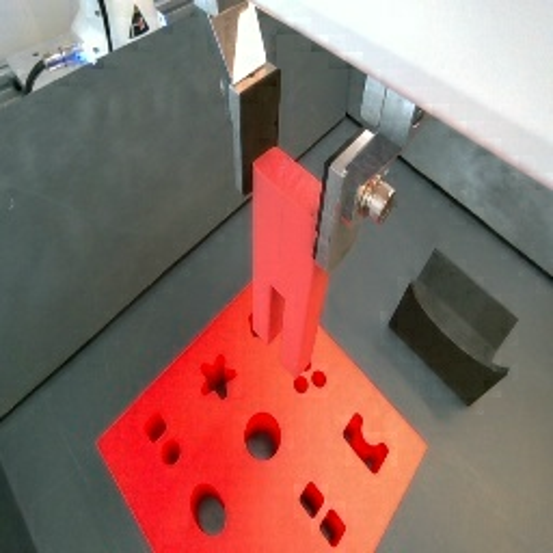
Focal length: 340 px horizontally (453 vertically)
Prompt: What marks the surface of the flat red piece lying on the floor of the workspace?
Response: It has cut-out holes in various shapes, including round ones and a star-like one.

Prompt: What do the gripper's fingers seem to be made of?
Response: They seem to be made mostly of metal.

Prompt: Guess how far the red board at pixel column 260, row 443 is from the lens. Reply in plain English.
Response: Roughly 367 mm.

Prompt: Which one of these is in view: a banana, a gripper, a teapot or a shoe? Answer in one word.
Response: Gripper

